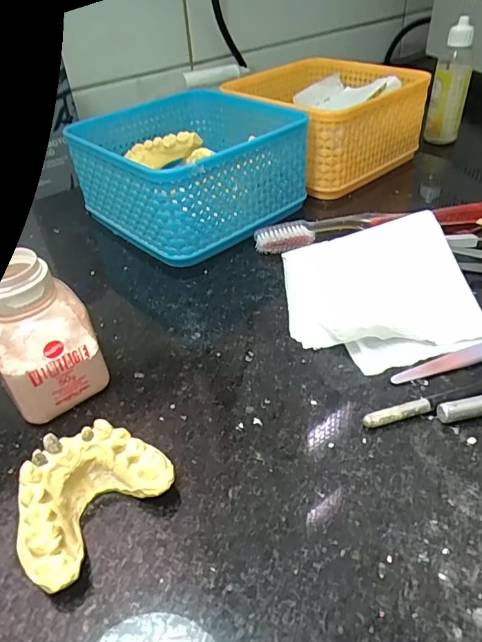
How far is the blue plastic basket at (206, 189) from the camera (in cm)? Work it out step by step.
Edge pixels: (75, 174), (306, 174)
Real span ≈ 16.6 cm
Span in pixels = 306 − 75 = 231 px
Focal length ≈ 470 px
Depth = focal length × real span / span in pixels = 470 × 16.6 / 231 = 33.8 cm
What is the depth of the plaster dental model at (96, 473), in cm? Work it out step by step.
Edge pixels: (24, 572), (153, 445)
Real span ≈ 6.4 cm
Span in pixels = √((153 − 24)² + (572 − 445)²) = 181 px
Depth = focal length × real span / span in pixels = 470 × 6.4 / 181 = 16.6 cm
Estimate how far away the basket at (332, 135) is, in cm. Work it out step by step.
Edge pixels: (220, 87), (429, 85)
Real span ≈ 17.7 cm
Span in pixels = √((429 − 220)² + (87 − 85)²) = 209 px
Depth = focal length × real span / span in pixels = 470 × 17.7 / 209 = 39.8 cm
